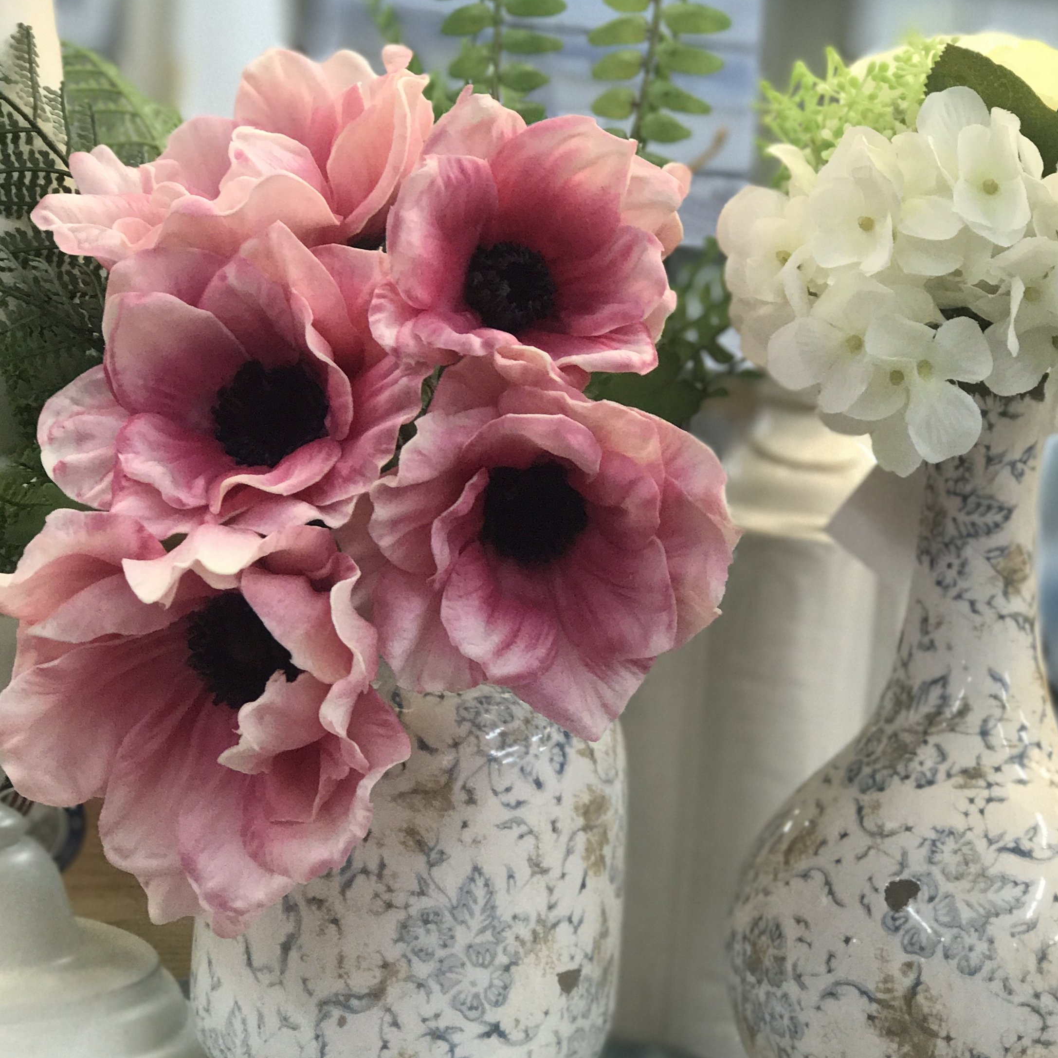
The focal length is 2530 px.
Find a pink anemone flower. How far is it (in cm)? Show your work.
Pixel: (257, 164)
Endpoints: (39, 227), (428, 108)
Size in the image = √((428 - 39)² + (227 - 108)²) = 407 px
Real size ≈ 9.5 cm
Depth = focal length · real size / size in the image = 2530 · 9.5 / 407 = 59.1 cm
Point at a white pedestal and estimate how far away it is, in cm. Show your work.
Pixel: (745, 719)
Endpoints: (651, 1037), (811, 401)
Size in the image = √((811 - 651)² + (1037 - 401)²) = 656 px
Real size ≈ 19.7 cm
Depth = focal length · real size / size in the image = 2530 · 19.7 / 656 = 76.0 cm
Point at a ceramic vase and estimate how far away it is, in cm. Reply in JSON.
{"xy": [954, 892], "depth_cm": 60.8}
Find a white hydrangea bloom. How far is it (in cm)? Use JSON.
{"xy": [937, 275], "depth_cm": 59.4}
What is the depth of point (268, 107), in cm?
60.7
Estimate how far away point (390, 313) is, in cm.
55.6
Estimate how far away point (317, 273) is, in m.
0.562
